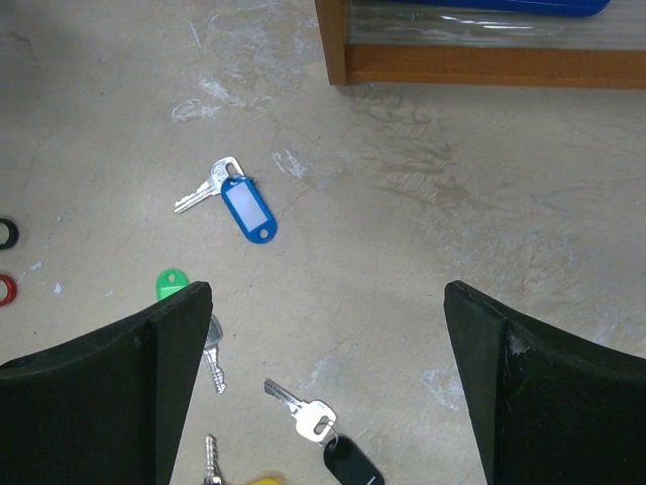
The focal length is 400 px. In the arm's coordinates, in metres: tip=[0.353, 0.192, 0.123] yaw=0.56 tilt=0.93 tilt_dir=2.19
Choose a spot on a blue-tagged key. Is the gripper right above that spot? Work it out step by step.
Blue-tagged key: at (242, 205)
Where the gripper would land: (341, 278)
Offset right in the picture: about -0.064 m
Offset up in the picture: about 0.047 m
Picture right, in the arm's axes = (cos(yaw), sin(yaw)) = (cos(0.56), sin(0.56)) = (0.847, 0.531)
Picture up, in the arm's axes = (-sin(yaw), cos(yaw)) = (-0.531, 0.847)
Move = offset right * picture right + offset up * picture up = -0.064 * (0.847, 0.531) + 0.047 * (-0.531, 0.847) = (-0.079, 0.006) m
Goal = tip + move = (0.353, 0.192) + (-0.079, 0.006) = (0.274, 0.198) m
Length of the move = sqrt((-0.079)^2 + 0.006^2) = 0.079 m
Lined up (within 0.02 m)? 0.079 >= 0.02, so no
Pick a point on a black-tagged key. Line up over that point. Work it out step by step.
Black-tagged key: at (337, 453)
Where the gripper would land: (341, 278)
Offset right in the picture: about -0.002 m
Offset up in the picture: about -0.114 m
Picture right, in the arm's axes = (cos(yaw), sin(yaw)) = (cos(0.56), sin(0.56)) = (0.847, 0.531)
Picture up, in the arm's axes = (-sin(yaw), cos(yaw)) = (-0.531, 0.847)
Move = offset right * picture right + offset up * picture up = -0.002 * (0.847, 0.531) + (-0.114) * (-0.531, 0.847) = (0.059, -0.098) m
Goal = tip + move = (0.353, 0.192) + (0.059, -0.098) = (0.412, 0.094) m
Length of the move = sqrt(0.059^2 + (-0.098)^2) = 0.114 m
Lined up to begin with (within 0.02 m)? 0.114 >= 0.02, so no
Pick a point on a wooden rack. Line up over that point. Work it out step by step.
Wooden rack: at (485, 63)
Where the gripper would land: (341, 278)
Offset right in the picture: about 0.085 m
Offset up in the picture: about 0.125 m
Picture right, in the arm's axes = (cos(yaw), sin(yaw)) = (cos(0.56), sin(0.56)) = (0.847, 0.531)
Picture up, in the arm's axes = (-sin(yaw), cos(yaw)) = (-0.531, 0.847)
Move = offset right * picture right + offset up * picture up = 0.085 * (0.847, 0.531) + 0.125 * (-0.531, 0.847) = (0.006, 0.151) m
Goal = tip + move = (0.353, 0.192) + (0.006, 0.151) = (0.359, 0.343) m
Length of the move = sqrt(0.006^2 + 0.151^2) = 0.151 m
Lined up to begin with (within 0.02 m)? 0.151 >= 0.02, so no
